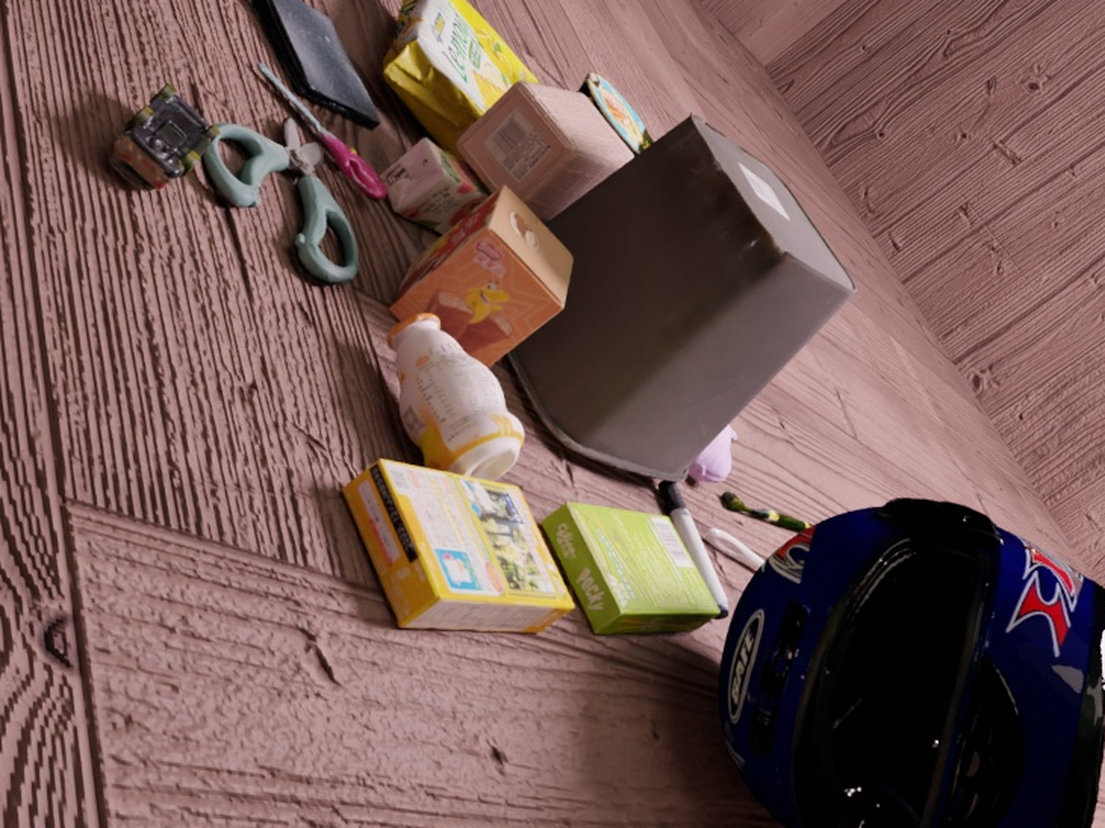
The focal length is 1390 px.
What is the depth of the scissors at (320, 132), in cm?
101.7
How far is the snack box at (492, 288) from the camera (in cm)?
96.9
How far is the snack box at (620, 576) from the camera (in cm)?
95.9
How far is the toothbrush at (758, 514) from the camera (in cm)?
131.7
